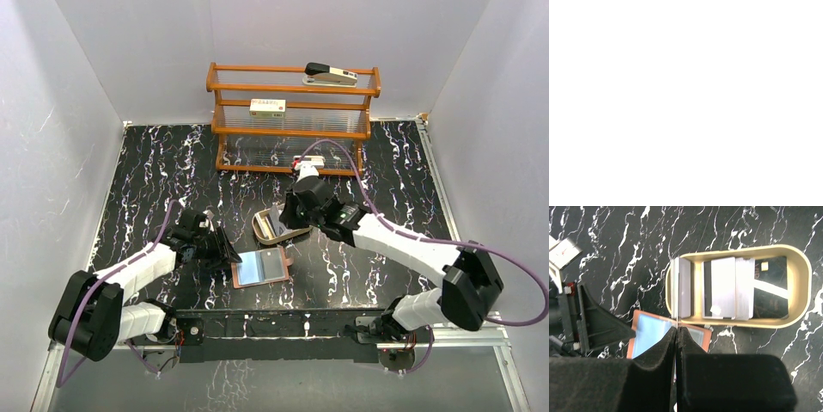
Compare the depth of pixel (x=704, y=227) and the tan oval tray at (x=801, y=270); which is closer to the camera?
the tan oval tray at (x=801, y=270)
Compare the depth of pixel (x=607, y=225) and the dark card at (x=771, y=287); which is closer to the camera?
the dark card at (x=771, y=287)
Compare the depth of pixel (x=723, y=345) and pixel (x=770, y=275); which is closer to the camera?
pixel (x=770, y=275)
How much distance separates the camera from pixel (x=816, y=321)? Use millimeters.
227 mm
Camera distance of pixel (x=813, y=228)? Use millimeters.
224 mm
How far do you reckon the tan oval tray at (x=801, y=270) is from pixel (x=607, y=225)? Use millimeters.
367 mm
